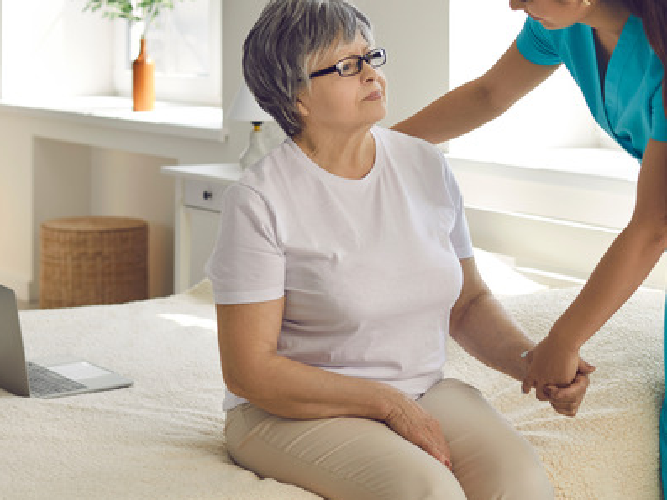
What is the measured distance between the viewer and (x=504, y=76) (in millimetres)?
2303

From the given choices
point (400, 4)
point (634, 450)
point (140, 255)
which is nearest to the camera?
point (634, 450)

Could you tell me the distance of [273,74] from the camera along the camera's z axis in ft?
6.06

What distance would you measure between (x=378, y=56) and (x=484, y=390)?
655 millimetres

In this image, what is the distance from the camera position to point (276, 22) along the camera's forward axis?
185cm

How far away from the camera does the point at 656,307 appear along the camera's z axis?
8.22 feet

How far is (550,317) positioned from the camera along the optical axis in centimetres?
241

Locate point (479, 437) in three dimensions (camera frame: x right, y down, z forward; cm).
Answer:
(19, 25, 182)

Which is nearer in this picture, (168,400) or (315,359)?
(315,359)

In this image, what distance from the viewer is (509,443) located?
182 centimetres

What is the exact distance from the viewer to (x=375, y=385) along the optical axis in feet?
5.97

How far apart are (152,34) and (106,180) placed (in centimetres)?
64

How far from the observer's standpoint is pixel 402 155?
1975mm

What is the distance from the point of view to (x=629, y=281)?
1.86 m

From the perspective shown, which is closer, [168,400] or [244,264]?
[244,264]

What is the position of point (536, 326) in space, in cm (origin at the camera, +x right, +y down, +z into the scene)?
(35, 13, 238)

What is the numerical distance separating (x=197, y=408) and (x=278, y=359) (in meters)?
0.44

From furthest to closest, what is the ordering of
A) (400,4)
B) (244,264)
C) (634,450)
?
(400,4) > (634,450) > (244,264)

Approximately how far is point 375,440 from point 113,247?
3.18 meters

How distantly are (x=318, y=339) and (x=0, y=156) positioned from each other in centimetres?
403

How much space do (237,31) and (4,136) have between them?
171cm

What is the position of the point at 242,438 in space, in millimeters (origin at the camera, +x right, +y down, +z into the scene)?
(-125, 261, 1877)

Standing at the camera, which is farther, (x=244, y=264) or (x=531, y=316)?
(x=531, y=316)
